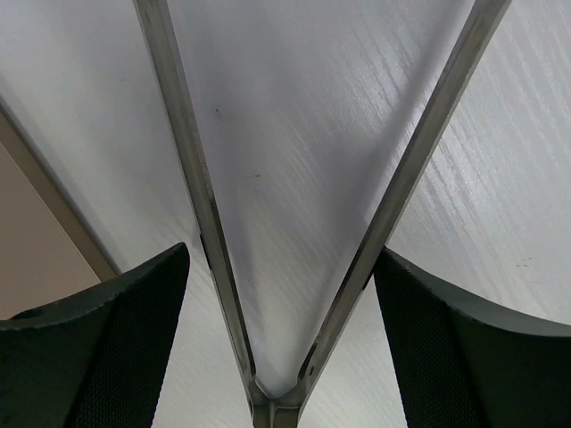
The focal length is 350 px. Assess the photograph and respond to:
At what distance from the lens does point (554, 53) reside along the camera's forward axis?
12.6cm

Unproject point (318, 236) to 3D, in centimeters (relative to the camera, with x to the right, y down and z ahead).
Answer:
(1.4, 1.0, 15.4)

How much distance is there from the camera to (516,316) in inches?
3.09

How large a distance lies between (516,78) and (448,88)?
25 mm

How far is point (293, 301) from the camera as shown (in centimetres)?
16.6

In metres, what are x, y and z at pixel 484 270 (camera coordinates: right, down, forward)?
(0.089, 0.026, 0.156)

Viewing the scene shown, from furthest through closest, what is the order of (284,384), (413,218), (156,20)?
1. (284,384)
2. (413,218)
3. (156,20)

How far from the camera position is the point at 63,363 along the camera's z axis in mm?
67

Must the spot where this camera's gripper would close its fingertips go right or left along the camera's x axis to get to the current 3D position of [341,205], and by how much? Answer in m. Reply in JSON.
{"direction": "right", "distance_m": 0.026}

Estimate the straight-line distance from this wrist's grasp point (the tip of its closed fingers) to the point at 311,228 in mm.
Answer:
18

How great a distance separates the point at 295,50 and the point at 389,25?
0.114 feet

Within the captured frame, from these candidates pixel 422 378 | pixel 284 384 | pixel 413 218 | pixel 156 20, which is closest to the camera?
pixel 422 378

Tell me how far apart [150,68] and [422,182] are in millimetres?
117

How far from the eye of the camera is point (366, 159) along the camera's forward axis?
0.142 meters

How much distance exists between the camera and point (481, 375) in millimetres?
70

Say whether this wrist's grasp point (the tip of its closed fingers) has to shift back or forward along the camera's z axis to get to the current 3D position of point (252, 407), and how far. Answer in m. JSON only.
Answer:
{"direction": "forward", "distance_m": 0.040}

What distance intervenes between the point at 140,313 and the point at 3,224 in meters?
0.109

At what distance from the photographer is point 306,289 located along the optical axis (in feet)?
0.537

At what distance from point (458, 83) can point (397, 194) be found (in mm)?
47

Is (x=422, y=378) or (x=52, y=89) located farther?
(x=52, y=89)

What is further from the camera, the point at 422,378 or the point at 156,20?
the point at 156,20

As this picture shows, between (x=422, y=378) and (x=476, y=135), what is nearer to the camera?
(x=422, y=378)

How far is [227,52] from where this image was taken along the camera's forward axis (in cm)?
13.0

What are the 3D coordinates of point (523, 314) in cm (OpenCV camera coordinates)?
(5.6, 2.4, 8.3)

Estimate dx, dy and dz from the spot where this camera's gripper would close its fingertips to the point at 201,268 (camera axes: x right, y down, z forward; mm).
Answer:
(-37, 8, 13)

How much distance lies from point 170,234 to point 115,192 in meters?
0.030

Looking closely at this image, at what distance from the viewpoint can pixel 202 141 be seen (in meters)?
0.142
